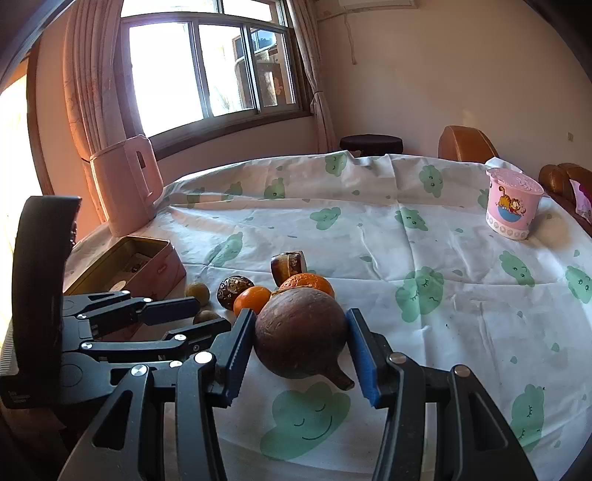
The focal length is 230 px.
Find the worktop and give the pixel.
(x=462, y=296)
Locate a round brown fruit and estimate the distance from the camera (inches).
(x=300, y=333), 3.7 in
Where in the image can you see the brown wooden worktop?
I can't see the brown wooden worktop here.
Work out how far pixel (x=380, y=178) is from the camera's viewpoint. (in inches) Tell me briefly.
It's 13.8 in away.
